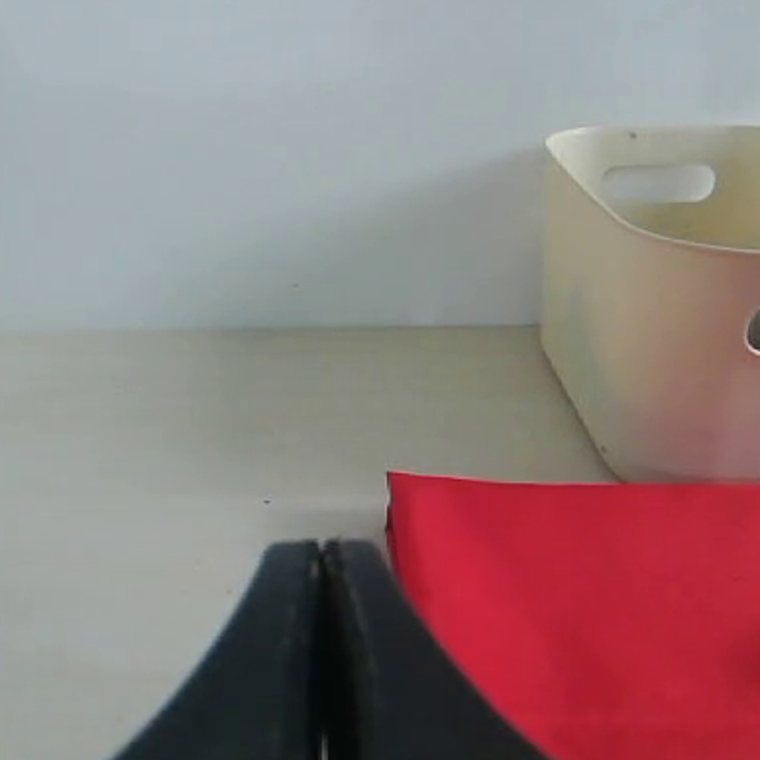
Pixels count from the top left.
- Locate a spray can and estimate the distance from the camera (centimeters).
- This photo doesn't show any spray can.
- With respect to the gripper, is the cloth @ <652, 633> located on the left or on the right?
- For alignment with the cloth @ <652, 633>, the direction of travel is right.
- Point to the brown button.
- This photo doesn't show any brown button.
